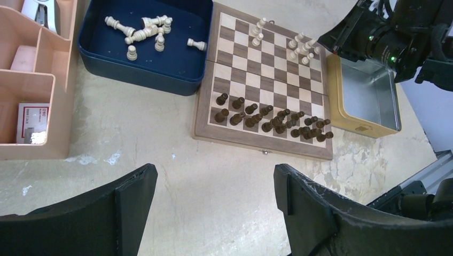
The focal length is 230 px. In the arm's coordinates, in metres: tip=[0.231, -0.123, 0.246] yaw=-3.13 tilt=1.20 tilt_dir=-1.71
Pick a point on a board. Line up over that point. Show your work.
Board: pixel (254, 73)
Spot straight below the gripper: (169, 194)
Gap right in the image ≈ 0.137 m
Gap up in the image ≈ 0.230 m
Image right, in the arm's axes = (cos(yaw), sin(yaw)) = (cos(-3.13), sin(-3.13)) = (-1.000, -0.012)
Image up, in the arm's axes = (-sin(yaw), cos(yaw)) = (0.012, -1.000)
Move = gap right × image right + gap up × image up = 0.137 × (-1.000, -0.012) + 0.230 × (0.012, -1.000) = (-0.134, -0.232) m
Target = tip + move = (0.231, -0.123) + (-0.134, -0.232) = (0.097, -0.355) m
Distance to move = √((-0.134)² + (-0.232)²) = 0.268 m
Lined up to begin with (within 0.02 m)? 0.268 ≥ 0.02, so no
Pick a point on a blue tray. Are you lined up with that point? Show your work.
Blue tray: pixel (150, 70)
Spot straight below the gripper: (169, 194)
Gap right in the image ≈ -0.052 m
Gap up in the image ≈ 0.173 m
Image right, in the arm's axes = (cos(yaw), sin(yaw)) = (cos(-3.13), sin(-3.13)) = (-1.000, -0.012)
Image up, in the arm's axes = (-sin(yaw), cos(yaw)) = (0.012, -1.000)
Move = gap right × image right + gap up × image up = -0.052 × (-1.000, -0.012) + 0.173 × (0.012, -1.000) = (0.054, -0.172) m
Target = tip + move = (0.231, -0.123) + (0.054, -0.172) = (0.285, -0.295) m
Distance to move = √(0.054² + (-0.172)²) = 0.180 m
Lined up (within 0.02 m)? 0.180 ≥ 0.02, so no
